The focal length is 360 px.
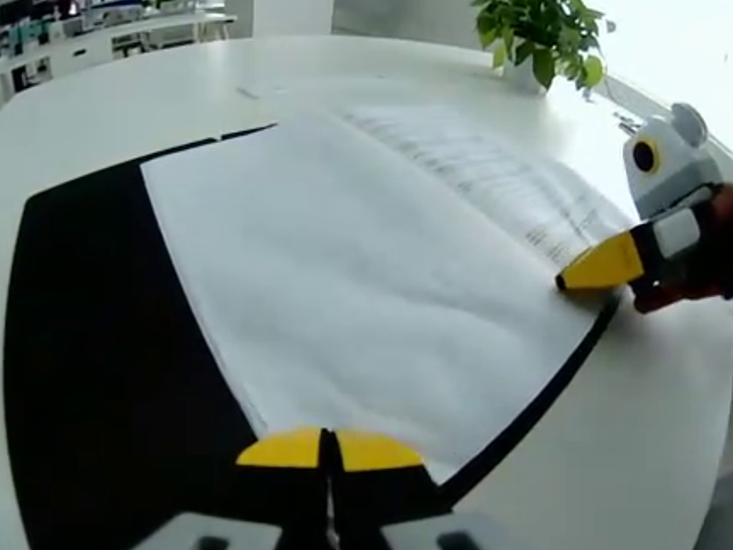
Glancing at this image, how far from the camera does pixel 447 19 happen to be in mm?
2248

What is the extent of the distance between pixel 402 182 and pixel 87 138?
0.332 meters

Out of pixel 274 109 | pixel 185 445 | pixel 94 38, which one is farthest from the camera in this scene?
pixel 94 38

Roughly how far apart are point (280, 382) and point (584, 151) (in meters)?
0.535

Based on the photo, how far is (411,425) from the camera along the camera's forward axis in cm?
12.9

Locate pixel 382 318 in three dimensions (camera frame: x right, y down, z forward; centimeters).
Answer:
(0.8, 2.0, 16.5)

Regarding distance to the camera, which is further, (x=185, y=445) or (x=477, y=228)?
(x=477, y=228)

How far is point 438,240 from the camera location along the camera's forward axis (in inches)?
8.25

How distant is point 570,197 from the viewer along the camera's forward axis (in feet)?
0.931

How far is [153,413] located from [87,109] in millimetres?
476

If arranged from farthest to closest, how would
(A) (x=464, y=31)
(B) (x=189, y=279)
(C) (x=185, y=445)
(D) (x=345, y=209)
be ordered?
(A) (x=464, y=31)
(D) (x=345, y=209)
(B) (x=189, y=279)
(C) (x=185, y=445)

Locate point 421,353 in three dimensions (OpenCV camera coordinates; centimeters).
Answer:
(2.4, 3.4, 15.3)

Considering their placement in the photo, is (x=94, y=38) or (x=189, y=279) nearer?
(x=189, y=279)

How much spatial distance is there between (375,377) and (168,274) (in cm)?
11.7

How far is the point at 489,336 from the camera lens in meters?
0.164

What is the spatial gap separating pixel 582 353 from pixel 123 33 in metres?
2.460

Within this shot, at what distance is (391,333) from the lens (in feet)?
0.521

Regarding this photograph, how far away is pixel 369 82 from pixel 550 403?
503 millimetres

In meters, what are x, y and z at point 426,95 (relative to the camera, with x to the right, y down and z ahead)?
(0.095, -0.263, 0.480)

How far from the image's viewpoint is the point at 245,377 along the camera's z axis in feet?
0.437

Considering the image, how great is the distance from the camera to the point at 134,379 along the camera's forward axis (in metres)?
0.121

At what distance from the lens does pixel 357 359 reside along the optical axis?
0.147 m
